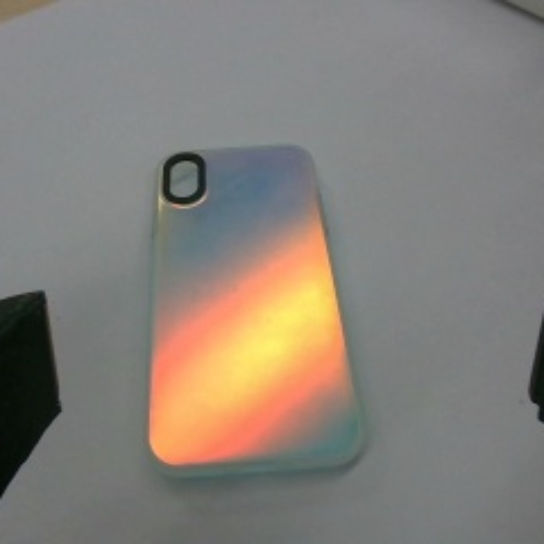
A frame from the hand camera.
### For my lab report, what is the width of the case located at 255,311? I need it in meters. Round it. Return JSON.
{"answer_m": 0.07}

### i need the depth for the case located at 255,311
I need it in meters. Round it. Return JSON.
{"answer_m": 0.19}

